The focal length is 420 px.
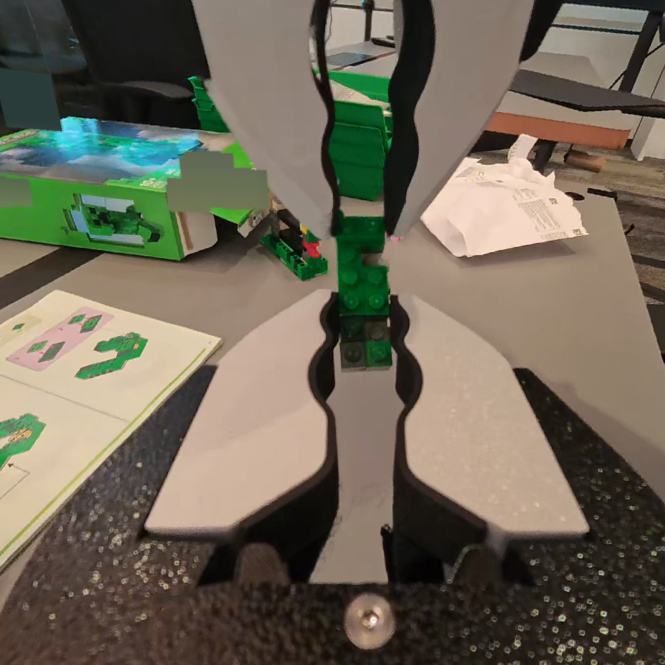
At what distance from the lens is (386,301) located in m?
0.130

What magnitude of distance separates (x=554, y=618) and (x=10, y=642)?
65 millimetres

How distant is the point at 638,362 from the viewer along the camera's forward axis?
0.353 metres

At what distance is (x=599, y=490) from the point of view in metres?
0.066

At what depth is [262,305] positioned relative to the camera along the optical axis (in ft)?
1.346

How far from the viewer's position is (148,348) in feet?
1.177

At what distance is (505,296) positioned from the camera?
428 mm

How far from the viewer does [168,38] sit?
125.0 centimetres

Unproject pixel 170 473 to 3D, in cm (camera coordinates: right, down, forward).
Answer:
(-2.6, 2.3, 7.4)

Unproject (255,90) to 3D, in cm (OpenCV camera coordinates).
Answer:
(-1.6, -5.1, 9.0)

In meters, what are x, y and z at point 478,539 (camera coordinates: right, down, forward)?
(0.023, 0.031, 0.064)

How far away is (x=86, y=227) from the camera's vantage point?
1.513ft

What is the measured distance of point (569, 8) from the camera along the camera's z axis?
3009mm

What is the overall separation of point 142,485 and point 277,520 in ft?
0.076

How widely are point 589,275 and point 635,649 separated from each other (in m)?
0.506

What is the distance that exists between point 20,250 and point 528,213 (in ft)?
1.887

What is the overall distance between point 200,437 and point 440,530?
0.045m
